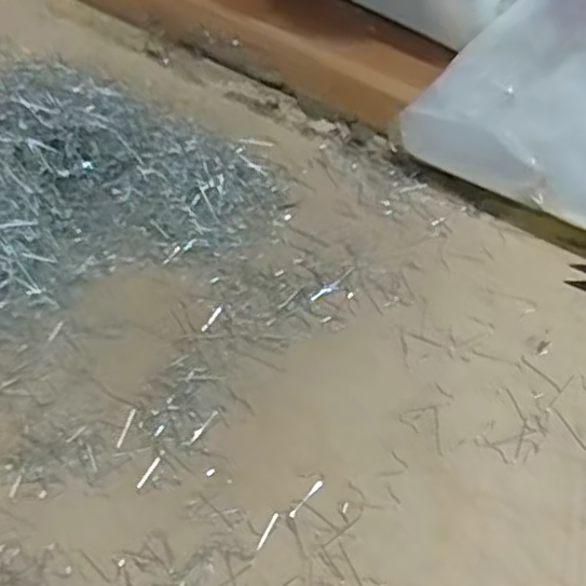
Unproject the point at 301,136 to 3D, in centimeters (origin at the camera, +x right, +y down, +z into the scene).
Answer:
(1.1, -11.7, 58.2)

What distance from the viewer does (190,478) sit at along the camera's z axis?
1.353 feet

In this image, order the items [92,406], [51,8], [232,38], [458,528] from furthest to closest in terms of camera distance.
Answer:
[51,8]
[232,38]
[92,406]
[458,528]

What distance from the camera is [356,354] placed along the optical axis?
444 millimetres

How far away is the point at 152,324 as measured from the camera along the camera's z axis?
49.6 cm

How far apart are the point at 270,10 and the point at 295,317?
0.338m

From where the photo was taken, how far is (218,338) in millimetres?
475

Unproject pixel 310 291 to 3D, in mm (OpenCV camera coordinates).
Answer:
(14, 2, 485)

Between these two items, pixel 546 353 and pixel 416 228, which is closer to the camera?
pixel 546 353

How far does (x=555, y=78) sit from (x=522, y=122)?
39 millimetres

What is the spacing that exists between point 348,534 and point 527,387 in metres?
0.142

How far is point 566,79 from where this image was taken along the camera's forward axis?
1.564 ft

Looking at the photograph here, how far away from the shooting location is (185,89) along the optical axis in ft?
2.116

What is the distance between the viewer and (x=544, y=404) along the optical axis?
392 millimetres

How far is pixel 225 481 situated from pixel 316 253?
0.181m

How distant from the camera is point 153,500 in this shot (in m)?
0.408

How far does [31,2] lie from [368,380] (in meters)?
0.543

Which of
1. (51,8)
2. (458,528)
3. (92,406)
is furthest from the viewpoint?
(51,8)

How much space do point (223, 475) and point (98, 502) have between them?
0.240 ft

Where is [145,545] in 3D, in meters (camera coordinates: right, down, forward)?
(-0.084, 0.144, 0.392)

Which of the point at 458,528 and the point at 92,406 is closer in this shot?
the point at 458,528

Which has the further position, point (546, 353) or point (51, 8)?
point (51, 8)

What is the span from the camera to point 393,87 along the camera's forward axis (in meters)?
0.592
